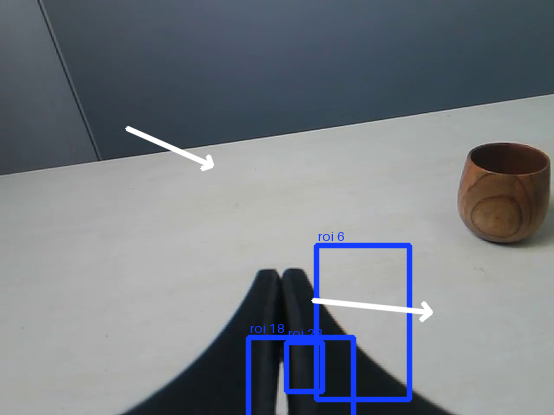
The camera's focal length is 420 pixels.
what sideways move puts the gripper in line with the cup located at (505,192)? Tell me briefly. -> 193 millimetres right, roughly.
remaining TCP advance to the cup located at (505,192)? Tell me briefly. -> 239 millimetres along the approach axis.
